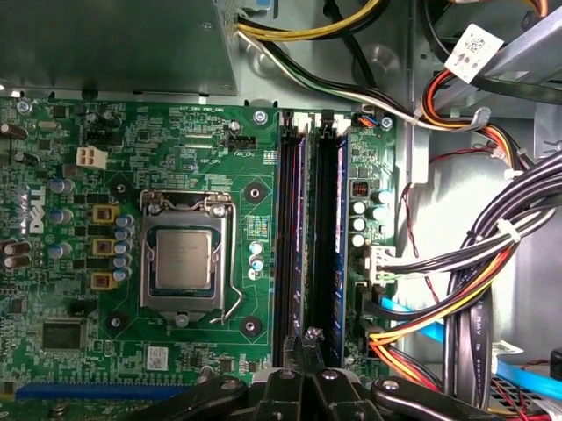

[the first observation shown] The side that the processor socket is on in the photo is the left.
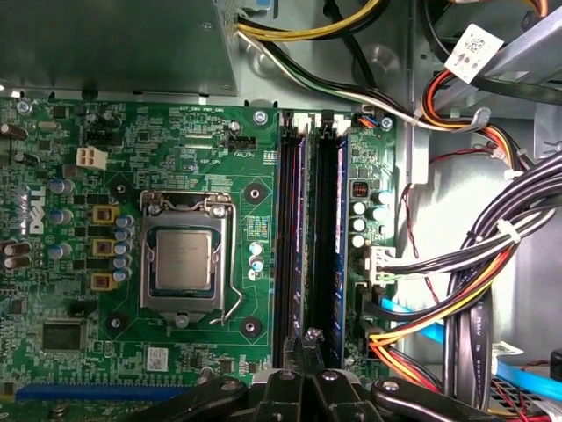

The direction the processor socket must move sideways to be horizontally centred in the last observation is right.
